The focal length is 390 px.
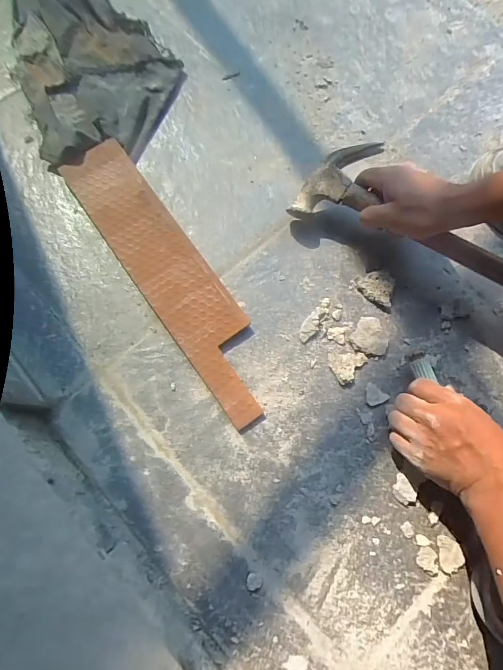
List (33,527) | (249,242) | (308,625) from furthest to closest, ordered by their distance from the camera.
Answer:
(249,242) > (308,625) > (33,527)

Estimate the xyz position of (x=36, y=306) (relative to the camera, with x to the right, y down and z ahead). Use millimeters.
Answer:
(-258, -34, 467)

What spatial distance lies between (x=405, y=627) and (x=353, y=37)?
0.786 m

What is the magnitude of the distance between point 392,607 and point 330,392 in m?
0.221

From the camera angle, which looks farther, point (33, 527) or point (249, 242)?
point (249, 242)

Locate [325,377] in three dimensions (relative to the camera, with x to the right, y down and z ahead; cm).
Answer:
(8.6, 5.0, 45.3)

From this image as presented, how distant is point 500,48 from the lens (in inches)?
25.06

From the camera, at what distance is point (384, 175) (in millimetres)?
431

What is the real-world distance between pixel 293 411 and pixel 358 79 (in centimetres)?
50.3

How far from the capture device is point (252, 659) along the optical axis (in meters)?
0.371

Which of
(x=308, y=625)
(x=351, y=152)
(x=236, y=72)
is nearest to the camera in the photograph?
(x=308, y=625)

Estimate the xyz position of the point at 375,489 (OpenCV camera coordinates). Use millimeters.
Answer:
(133, 166, 419)

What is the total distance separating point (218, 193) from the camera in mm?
518

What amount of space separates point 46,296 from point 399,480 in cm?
45.9

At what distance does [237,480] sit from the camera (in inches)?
16.44

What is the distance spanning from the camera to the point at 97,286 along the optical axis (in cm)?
47.9

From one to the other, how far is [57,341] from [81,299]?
58mm

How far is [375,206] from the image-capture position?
43.9cm

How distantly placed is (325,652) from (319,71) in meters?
0.736

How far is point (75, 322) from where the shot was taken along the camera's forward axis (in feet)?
1.525

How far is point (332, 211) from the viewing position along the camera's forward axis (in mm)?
508

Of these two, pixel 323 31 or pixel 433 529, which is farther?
pixel 323 31
